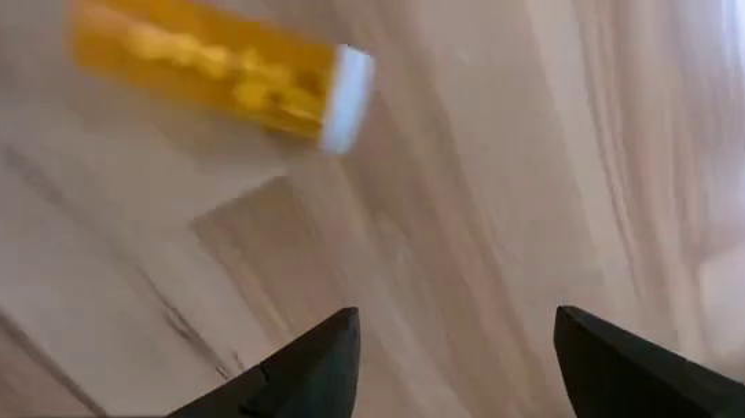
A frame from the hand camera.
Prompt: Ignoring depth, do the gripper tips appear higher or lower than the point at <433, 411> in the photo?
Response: The gripper tips are higher in the photo.

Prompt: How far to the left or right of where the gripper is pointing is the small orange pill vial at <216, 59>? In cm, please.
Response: 6.1 cm to the left to line up with the small orange pill vial at <216, 59>.

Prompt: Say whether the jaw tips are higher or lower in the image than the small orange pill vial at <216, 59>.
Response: In the image, the jaw tips appear lower than the small orange pill vial at <216, 59>.

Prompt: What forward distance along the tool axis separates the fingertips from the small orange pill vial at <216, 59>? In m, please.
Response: Roughly 0.021 m ahead of the tips.

